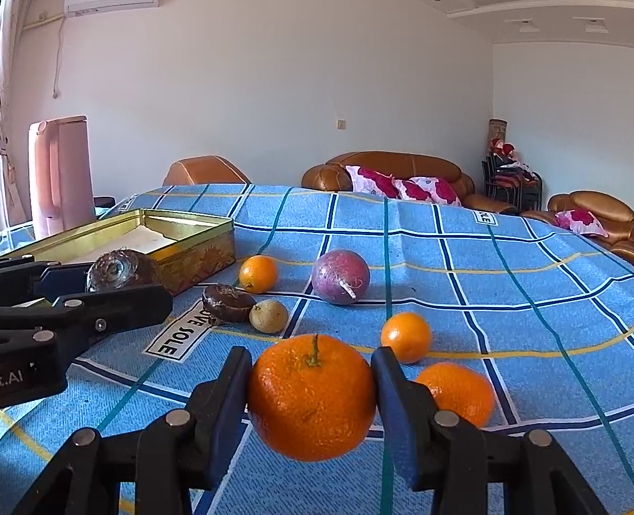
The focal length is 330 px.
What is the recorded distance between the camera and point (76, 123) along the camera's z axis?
42.7 centimetres

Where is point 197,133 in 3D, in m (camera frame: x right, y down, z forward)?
(-0.937, -0.987, 2.336)

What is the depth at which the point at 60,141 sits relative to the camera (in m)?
0.403

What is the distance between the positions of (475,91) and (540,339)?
444.7 centimetres

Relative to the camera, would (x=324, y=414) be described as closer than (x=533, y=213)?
Yes

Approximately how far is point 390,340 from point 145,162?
2.555 metres

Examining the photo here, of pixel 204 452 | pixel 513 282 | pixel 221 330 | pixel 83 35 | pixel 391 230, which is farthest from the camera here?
pixel 83 35

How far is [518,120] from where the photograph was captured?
3464 mm

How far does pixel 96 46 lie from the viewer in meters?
1.680

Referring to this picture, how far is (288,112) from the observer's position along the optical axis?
103.35 inches

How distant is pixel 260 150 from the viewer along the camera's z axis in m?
2.628

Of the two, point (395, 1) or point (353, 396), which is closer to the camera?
point (353, 396)

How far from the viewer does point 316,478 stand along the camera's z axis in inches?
4.95

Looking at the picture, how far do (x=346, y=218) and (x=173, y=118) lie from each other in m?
2.336

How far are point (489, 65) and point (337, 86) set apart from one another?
259.8 cm

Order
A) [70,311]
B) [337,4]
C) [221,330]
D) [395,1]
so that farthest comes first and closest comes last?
[395,1], [337,4], [221,330], [70,311]

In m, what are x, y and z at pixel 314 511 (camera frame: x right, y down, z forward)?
(-0.001, 0.108, 0.109)

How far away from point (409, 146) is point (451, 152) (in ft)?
2.326

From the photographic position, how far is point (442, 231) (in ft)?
1.396

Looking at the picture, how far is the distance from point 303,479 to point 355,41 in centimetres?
338.1

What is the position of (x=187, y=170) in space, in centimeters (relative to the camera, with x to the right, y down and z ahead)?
(-61.6, -42.1, 144.0)

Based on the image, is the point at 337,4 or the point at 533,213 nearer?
the point at 337,4

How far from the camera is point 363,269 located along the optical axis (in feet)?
0.924
